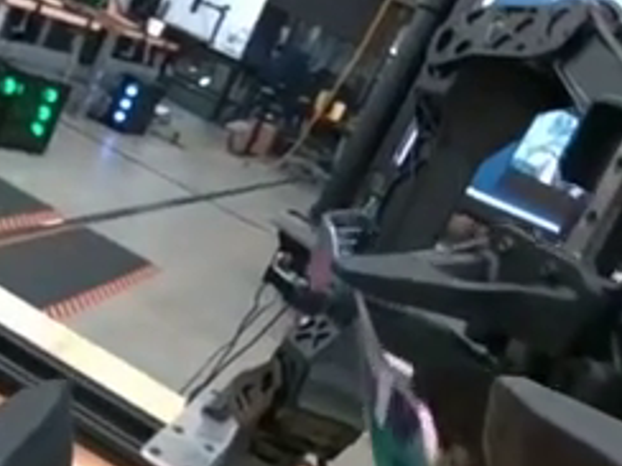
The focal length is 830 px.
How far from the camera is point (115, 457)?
628 mm

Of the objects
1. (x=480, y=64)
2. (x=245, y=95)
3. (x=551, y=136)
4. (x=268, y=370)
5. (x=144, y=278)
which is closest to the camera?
(x=480, y=64)

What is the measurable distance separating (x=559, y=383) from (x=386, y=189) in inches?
13.63

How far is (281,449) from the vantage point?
0.628 m

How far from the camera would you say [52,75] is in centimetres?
501.4

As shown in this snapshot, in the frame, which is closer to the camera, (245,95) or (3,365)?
(3,365)

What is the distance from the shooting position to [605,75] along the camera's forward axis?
0.469 metres

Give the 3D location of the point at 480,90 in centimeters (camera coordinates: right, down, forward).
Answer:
(11.0, -9.4, 57.8)

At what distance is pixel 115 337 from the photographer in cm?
289.5

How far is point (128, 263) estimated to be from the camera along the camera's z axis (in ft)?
12.225

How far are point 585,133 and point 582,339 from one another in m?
0.081

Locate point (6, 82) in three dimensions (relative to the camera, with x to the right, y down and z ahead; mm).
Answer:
(-1755, -869, 4606)

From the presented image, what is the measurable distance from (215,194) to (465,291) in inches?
212.43

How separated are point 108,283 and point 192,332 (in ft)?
1.329

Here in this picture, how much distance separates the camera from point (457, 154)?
59.6 cm

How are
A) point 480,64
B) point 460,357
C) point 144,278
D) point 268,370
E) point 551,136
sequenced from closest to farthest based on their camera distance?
point 460,357
point 480,64
point 268,370
point 551,136
point 144,278

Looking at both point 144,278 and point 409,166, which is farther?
point 144,278

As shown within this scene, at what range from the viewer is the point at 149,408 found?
0.720m

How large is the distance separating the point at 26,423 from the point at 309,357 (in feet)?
1.676

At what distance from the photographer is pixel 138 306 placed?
3289 millimetres

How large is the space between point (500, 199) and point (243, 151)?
195.37 inches

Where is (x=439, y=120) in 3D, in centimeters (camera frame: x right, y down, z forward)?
(8.5, -7.6, 58.9)

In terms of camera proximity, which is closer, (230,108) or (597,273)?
(597,273)
